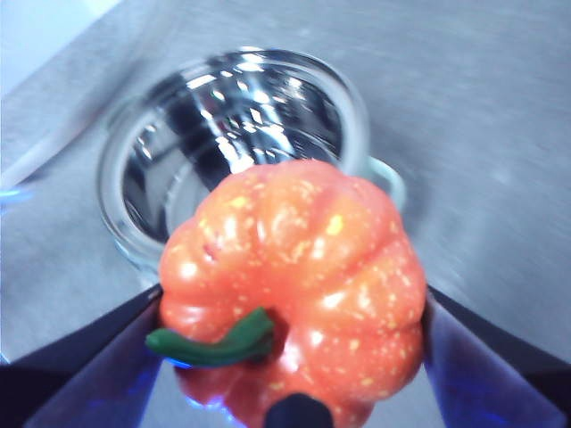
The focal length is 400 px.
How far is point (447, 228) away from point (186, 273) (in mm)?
364

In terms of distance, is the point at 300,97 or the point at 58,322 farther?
the point at 58,322

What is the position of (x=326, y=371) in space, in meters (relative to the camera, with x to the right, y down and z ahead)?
(0.007, 0.035, 0.090)

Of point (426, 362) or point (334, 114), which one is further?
point (334, 114)

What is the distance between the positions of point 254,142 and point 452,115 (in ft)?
0.793

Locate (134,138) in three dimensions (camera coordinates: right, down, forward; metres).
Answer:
(-0.158, -0.074, 0.402)

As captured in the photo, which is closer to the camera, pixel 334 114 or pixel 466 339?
pixel 466 339

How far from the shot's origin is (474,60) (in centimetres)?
52.9

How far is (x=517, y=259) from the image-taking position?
380mm

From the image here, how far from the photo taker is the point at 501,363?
71 millimetres

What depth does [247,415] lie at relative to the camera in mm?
78

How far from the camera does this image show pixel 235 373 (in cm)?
6.5

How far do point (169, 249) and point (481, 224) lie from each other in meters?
0.375

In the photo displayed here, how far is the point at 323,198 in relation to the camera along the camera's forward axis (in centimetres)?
9.9

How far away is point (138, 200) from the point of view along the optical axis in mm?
382

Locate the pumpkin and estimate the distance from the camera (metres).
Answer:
[299, 285], 0.094 metres

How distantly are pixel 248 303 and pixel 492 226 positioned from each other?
0.371 m

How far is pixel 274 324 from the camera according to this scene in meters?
0.097
